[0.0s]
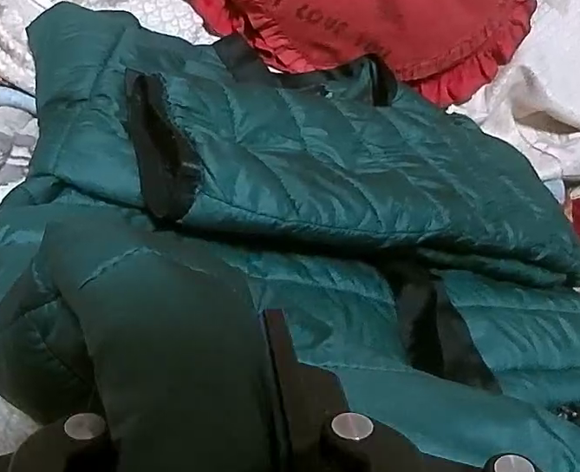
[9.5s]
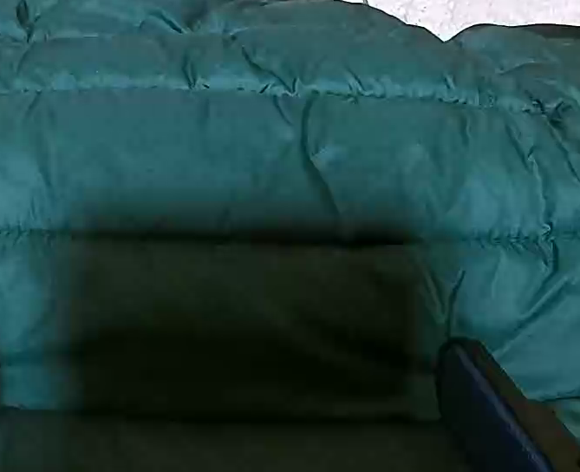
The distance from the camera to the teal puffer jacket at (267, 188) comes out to 11 cm.
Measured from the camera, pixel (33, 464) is 9 cm away.
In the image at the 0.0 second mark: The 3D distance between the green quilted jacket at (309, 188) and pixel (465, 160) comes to 17 cm.
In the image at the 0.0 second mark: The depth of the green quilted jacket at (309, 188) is 26 cm.
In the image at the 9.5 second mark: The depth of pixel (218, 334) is 10 cm.
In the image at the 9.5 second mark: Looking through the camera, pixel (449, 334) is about 11 cm away.
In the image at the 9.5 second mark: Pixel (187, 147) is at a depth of 12 cm.
